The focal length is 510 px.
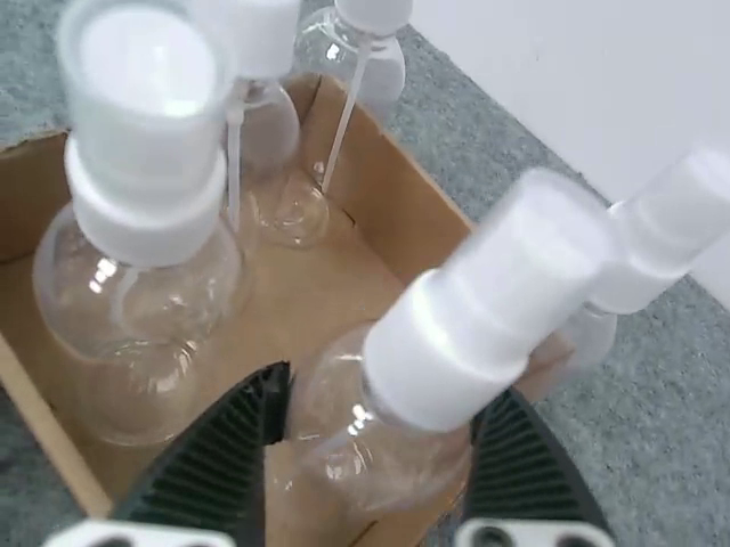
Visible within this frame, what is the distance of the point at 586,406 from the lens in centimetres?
24.7

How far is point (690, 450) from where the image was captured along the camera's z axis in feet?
0.850

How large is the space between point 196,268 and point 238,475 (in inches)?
1.56

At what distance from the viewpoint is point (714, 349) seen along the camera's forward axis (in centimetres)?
30.7

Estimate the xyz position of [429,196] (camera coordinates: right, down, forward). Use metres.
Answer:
(0.021, -0.030, 0.200)

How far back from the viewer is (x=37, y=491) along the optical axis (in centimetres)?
15.2

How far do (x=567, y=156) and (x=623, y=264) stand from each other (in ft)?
0.822

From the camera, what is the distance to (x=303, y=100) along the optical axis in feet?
0.683

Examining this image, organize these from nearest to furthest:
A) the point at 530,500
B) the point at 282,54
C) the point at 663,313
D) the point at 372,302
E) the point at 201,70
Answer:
the point at 201,70 < the point at 530,500 < the point at 282,54 < the point at 372,302 < the point at 663,313

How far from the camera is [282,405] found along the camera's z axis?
0.382 ft

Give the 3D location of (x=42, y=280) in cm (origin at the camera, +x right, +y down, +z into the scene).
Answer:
(-6.3, 0.1, 9.8)

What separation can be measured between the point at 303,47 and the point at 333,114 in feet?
0.098

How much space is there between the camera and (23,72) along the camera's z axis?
0.714 feet

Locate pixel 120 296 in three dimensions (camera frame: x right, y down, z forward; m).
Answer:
(-0.048, 0.004, 0.097)

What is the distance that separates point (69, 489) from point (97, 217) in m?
0.119

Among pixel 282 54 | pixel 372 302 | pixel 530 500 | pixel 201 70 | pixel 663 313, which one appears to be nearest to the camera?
pixel 201 70

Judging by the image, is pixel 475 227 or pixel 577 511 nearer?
pixel 577 511

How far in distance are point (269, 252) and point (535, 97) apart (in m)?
0.218

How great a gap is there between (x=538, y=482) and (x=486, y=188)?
0.230m

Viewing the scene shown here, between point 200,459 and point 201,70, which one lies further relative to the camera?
point 200,459

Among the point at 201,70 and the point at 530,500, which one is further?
the point at 530,500

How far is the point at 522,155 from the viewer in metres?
0.331

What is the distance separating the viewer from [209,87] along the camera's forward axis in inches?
2.48
